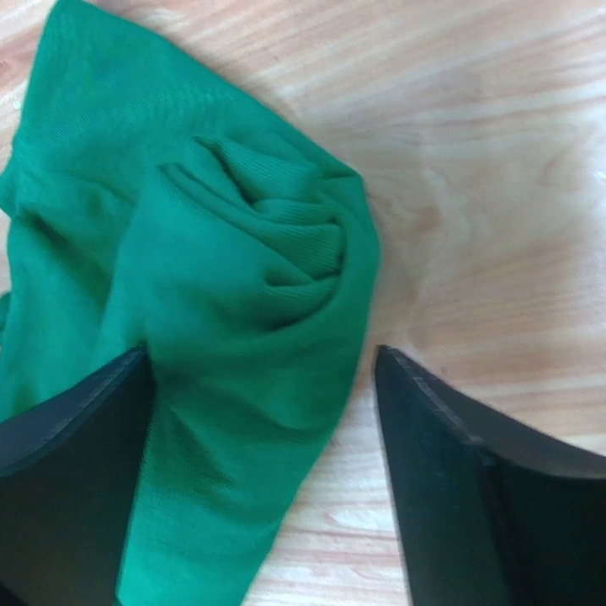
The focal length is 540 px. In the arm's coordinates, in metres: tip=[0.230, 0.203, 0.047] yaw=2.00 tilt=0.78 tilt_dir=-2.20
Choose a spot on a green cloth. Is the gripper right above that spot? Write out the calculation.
Green cloth: pixel (194, 245)
Spot straight below the gripper: (266, 360)
Offset right in the image ≈ -0.022 m
Offset up in the image ≈ 0.031 m
Image right, in the arm's axes = (cos(yaw), sin(yaw)) = (cos(2.00), sin(2.00)) = (-0.416, 0.909)
Image up, in the arm's axes = (-sin(yaw), cos(yaw)) = (-0.909, -0.416)
Move = offset right × image right + offset up × image up = -0.022 × (-0.416, 0.909) + 0.031 × (-0.909, -0.416) = (-0.019, -0.033) m
New position = tip + move = (0.230, 0.203) + (-0.019, -0.033) = (0.211, 0.170) m
Length of the move = √((-0.019)² + (-0.033)²) = 0.038 m
Lined up (within 0.02 m)? 0.038 ≥ 0.02, so no
